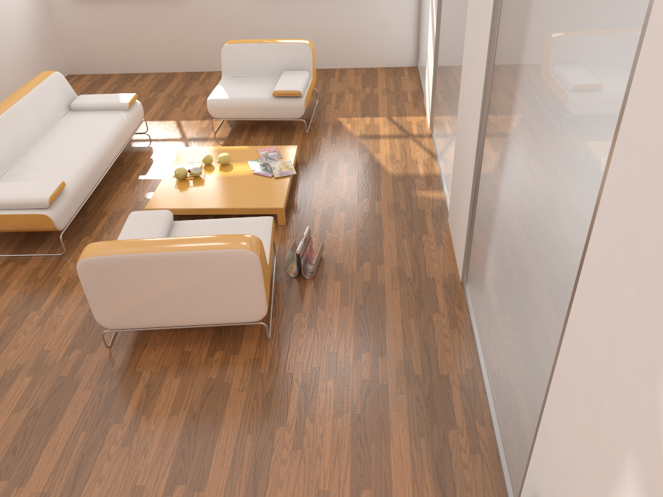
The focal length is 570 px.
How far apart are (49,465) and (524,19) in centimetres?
274

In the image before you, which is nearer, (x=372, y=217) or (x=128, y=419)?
(x=128, y=419)

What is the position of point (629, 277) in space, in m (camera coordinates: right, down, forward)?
(0.64, 0.06, 1.23)

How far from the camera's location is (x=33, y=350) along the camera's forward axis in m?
3.20

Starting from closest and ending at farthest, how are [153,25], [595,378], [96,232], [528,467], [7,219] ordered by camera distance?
[595,378], [528,467], [7,219], [96,232], [153,25]

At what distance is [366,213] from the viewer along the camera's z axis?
4208mm

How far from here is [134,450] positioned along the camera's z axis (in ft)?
8.66

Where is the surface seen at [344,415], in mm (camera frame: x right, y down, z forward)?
(61, 799, 2753)

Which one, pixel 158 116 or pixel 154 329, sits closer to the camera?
pixel 154 329

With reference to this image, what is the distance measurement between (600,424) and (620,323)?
0.93 feet

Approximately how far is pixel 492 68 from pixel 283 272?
1759 millimetres

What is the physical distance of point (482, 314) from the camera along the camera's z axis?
2.96 meters

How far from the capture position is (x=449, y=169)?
13.6 ft

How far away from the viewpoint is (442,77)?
453cm

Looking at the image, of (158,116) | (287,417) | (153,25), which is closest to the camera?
(287,417)

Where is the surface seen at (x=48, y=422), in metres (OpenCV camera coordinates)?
(-1.37, 0.85, 2.79)

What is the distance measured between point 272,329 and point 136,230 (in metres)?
0.99

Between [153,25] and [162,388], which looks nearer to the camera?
[162,388]

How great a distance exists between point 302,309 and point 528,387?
1571 mm

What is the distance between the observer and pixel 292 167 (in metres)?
4.50

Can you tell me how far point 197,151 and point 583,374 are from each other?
3.95 meters

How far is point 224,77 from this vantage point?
568cm

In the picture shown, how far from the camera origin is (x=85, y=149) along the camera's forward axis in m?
4.46
